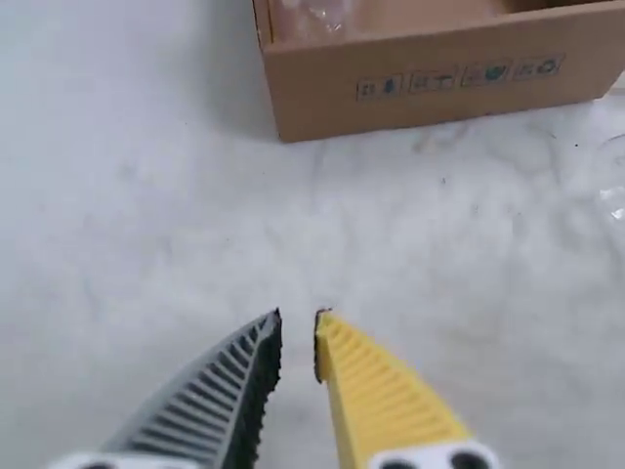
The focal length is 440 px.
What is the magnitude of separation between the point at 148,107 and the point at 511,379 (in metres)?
0.199

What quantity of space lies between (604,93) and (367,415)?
0.659ft

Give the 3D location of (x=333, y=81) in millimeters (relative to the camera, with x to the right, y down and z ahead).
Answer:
(8, -62, 178)

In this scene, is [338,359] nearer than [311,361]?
Yes

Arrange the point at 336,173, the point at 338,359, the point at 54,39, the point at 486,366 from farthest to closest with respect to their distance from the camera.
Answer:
the point at 54,39
the point at 336,173
the point at 486,366
the point at 338,359

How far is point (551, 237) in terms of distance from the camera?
0.594 ft

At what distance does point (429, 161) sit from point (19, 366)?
186 millimetres

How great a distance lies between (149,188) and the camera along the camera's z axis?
198 millimetres

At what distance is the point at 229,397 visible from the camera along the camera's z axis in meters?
0.092

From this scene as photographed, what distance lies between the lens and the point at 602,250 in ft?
0.584

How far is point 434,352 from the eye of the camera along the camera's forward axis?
0.164 metres

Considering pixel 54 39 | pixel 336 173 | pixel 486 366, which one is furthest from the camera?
pixel 54 39

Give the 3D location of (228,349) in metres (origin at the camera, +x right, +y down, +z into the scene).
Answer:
(-0.021, 0.027, 0.106)

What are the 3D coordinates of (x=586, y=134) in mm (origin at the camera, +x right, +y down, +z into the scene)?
(124, -46, 201)

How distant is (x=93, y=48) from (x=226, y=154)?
0.104 metres

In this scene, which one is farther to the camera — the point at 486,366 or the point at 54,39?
the point at 54,39

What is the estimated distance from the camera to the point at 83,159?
20.6 centimetres

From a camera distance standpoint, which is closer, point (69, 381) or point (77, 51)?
point (69, 381)

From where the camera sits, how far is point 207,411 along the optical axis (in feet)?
0.288

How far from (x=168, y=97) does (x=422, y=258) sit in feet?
0.479

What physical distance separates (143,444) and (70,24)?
0.249 meters

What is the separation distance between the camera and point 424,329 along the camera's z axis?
0.167 meters

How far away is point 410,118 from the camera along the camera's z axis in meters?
0.203
